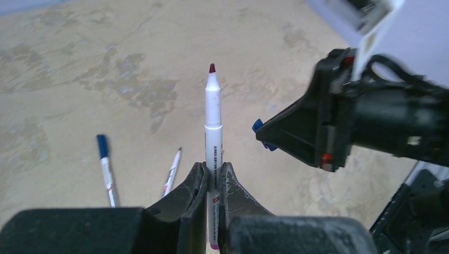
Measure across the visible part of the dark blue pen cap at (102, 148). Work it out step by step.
Real size ≈ 3.7 cm
Edges: (101, 134), (104, 157)
Apparent size = sqrt((104 - 101)^2 + (157 - 134)^2) = 23 px
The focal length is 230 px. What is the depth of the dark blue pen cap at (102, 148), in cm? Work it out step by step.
Distance = focal length * real size / apparent size = 230 * 3.7 / 23 = 37.0 cm
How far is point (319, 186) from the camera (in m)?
0.418
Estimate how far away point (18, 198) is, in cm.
30.1
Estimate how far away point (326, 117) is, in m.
0.187
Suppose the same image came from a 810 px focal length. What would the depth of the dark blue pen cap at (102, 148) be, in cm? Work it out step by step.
Distance = focal length * real size / apparent size = 810 * 3.7 / 23 = 130.3 cm
